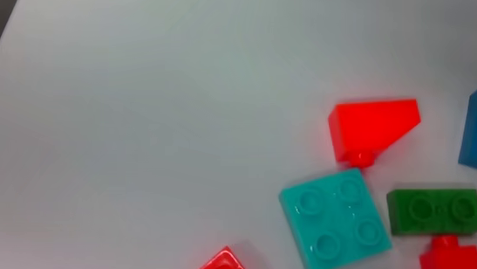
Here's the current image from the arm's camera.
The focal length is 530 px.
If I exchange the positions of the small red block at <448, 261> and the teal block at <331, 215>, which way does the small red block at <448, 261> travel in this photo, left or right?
left
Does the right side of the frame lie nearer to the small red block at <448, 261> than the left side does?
yes
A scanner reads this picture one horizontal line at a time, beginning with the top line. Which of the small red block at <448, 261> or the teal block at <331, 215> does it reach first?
the teal block
